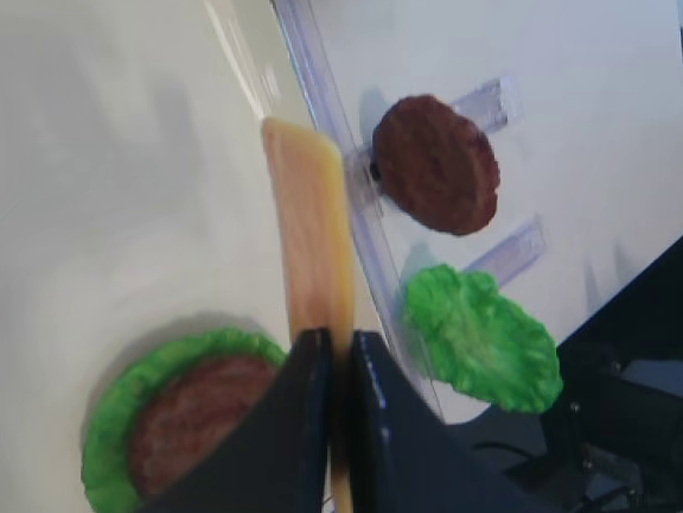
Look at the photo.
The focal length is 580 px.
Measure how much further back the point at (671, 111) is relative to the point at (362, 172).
0.218 m
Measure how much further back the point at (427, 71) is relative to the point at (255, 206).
0.056 m
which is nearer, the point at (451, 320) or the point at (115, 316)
the point at (115, 316)
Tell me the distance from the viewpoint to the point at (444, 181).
0.334 m
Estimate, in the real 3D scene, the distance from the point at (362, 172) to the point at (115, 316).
0.171 m
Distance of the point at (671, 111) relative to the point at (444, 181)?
0.391 m
